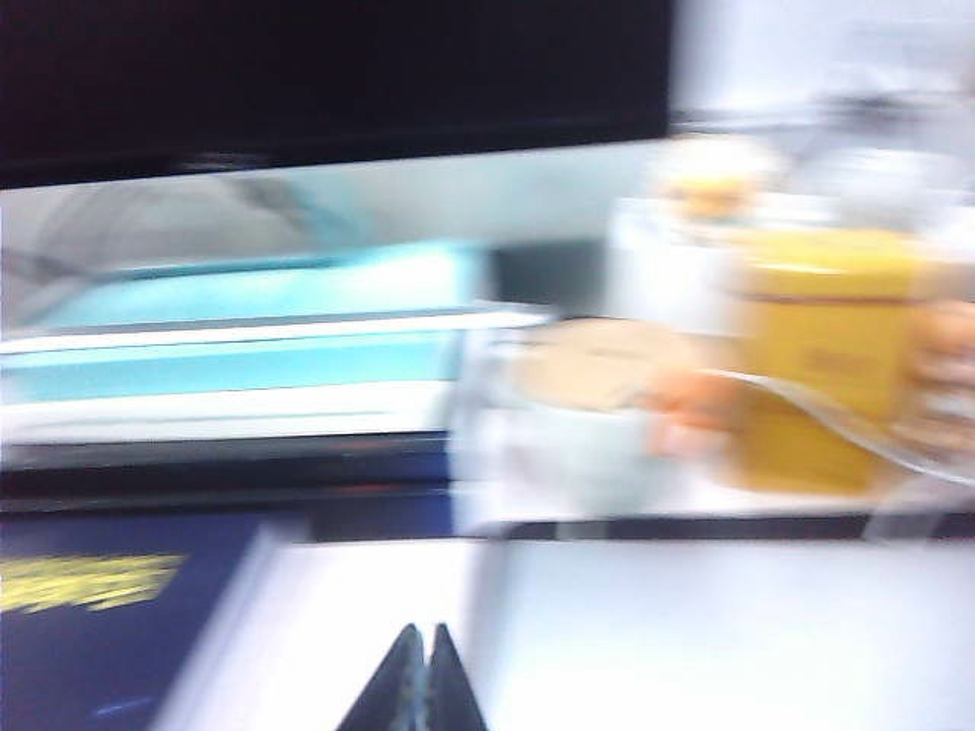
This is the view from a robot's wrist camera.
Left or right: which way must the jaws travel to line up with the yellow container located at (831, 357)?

Right

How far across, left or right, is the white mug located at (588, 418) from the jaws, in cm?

Right 4.9 cm

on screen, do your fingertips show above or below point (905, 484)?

Below

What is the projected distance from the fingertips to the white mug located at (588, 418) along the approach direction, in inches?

8.1 in

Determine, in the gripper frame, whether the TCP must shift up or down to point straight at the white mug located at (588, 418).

Down

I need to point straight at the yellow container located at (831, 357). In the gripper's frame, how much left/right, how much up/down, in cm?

Right 16.9 cm and down 9.5 cm

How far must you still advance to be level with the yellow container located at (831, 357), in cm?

23.5 cm

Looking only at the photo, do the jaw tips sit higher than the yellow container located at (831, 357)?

No

